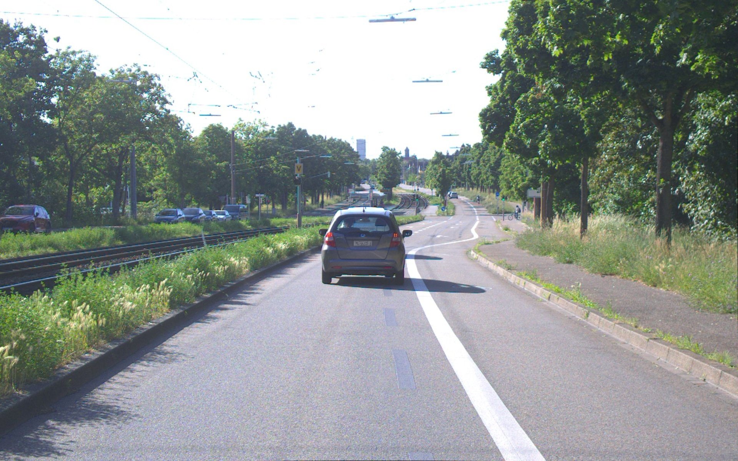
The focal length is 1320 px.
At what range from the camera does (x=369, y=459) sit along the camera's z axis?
8.00 metres

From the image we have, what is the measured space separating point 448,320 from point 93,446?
1000 centimetres

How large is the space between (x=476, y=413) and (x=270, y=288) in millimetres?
14834

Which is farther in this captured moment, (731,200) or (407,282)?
(731,200)

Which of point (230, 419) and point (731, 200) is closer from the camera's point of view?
point (230, 419)

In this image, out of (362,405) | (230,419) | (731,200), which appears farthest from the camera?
(731,200)

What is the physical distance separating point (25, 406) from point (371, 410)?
2530mm

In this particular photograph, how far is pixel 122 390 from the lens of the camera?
1093 centimetres

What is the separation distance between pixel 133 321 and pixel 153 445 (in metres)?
5.60

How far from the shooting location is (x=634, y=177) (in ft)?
204

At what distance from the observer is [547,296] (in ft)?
78.5

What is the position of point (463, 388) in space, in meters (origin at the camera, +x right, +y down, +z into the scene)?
(0.82, 1.37, 11.09)

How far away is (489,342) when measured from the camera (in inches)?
594

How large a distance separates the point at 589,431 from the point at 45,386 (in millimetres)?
4092

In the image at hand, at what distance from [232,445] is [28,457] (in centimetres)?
128

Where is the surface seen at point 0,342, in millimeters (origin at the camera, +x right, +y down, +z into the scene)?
(-2667, 842, 9595)

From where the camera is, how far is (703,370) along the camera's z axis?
489 inches

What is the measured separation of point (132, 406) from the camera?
994cm

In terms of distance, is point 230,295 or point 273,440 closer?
point 273,440

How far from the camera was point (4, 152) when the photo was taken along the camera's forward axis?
234ft

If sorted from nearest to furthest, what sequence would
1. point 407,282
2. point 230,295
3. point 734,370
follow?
point 734,370 → point 230,295 → point 407,282

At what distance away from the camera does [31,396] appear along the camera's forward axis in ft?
31.2

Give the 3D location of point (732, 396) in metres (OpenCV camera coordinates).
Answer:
(3.11, 1.44, 11.19)
